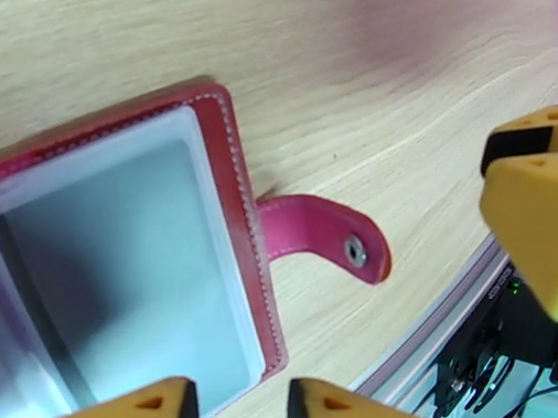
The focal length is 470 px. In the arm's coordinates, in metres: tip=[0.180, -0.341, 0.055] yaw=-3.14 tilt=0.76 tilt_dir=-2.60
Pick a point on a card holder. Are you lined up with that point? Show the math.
Card holder: at (94, 266)
Going straight down, the gripper lands at: (149, 330)
Offset right in the picture ≈ -0.014 m
Offset up in the picture ≈ 0.021 m
Picture right, in the arm's axes = (cos(yaw), sin(yaw)) = (cos(-3.14), sin(-3.14)) = (-1.000, -0.002)
Picture up, in the arm's axes = (-sin(yaw), cos(yaw)) = (0.002, -1.000)
Move = offset right · picture right + offset up · picture up = -0.014 · (-1.000, -0.002) + 0.021 · (0.002, -1.000) = (0.014, -0.021) m
Goal = tip + move = (0.180, -0.341) + (0.014, -0.021) = (0.194, -0.362) m
Distance to move = √(0.014² + (-0.021)²) = 0.025 m
Lined up (within 0.02 m)? 0.025 ≥ 0.02, so no
